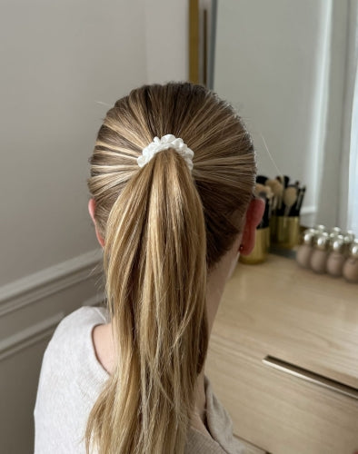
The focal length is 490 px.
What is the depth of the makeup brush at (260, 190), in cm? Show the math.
Edges: (259, 183), (259, 196)
Actual span across the line of sight ~ 3.5 cm
Span in the image = 196 - 183 = 13 px
Depth = focal length * actual span / span in the image = 490 * 3.5 / 13 = 131.9 cm
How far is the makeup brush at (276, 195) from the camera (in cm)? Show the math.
Edges: (269, 178), (275, 210)
Actual span across the line of sight ~ 9.3 cm
Span in the image = sqrt((275 - 269)**2 + (210 - 178)**2) = 33 px
Depth = focal length * actual span / span in the image = 490 * 9.3 / 33 = 138.1 cm
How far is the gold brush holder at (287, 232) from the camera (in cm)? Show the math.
Edges: (288, 216), (288, 249)
Actual span across the line of sight ~ 9.4 cm
Span in the image = 249 - 216 = 33 px
Depth = focal length * actual span / span in the image = 490 * 9.4 / 33 = 139.6 cm
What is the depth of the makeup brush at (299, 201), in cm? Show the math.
Edges: (303, 185), (296, 216)
Actual span across the line of sight ~ 8.8 cm
Span in the image = sqrt((303 - 296)**2 + (216 - 185)**2) = 32 px
Depth = focal length * actual span / span in the image = 490 * 8.8 / 32 = 134.8 cm
